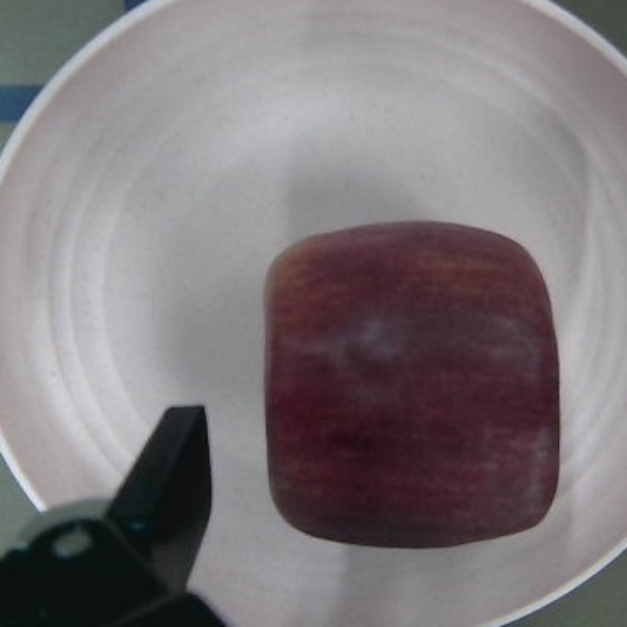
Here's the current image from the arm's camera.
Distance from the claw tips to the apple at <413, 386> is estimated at 1.2 centimeters.
